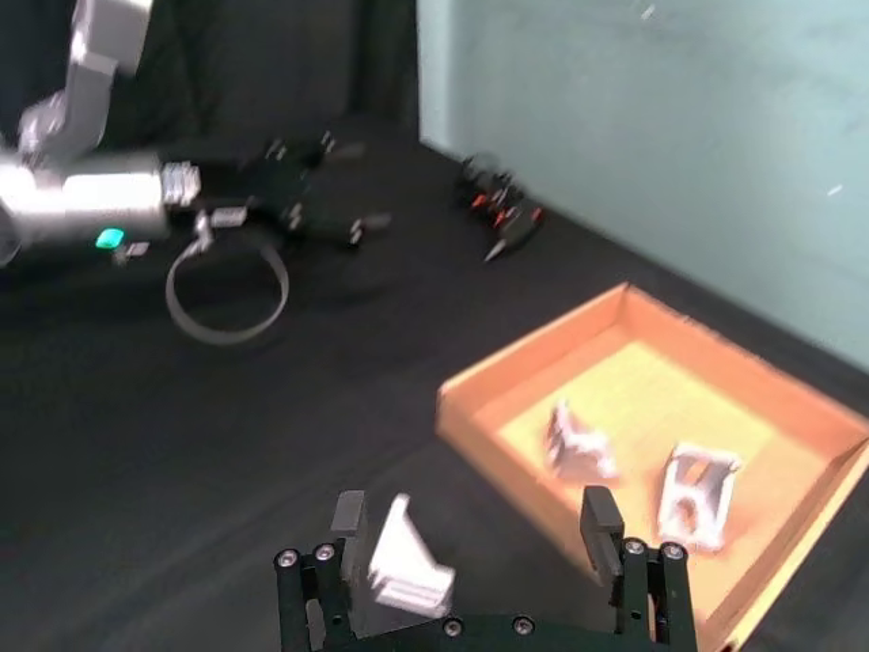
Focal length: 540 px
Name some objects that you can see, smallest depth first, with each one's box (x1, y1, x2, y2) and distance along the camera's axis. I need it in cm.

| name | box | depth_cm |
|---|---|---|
| white plastic part | [368, 494, 455, 618] | 25.0 |
| silver metal bracket | [546, 399, 618, 479] | 30.9 |
| silver metal bracket | [659, 444, 743, 551] | 31.5 |
| orange cardboard box | [437, 285, 869, 652] | 42.0 |
| black red tool | [455, 156, 543, 262] | 58.1 |

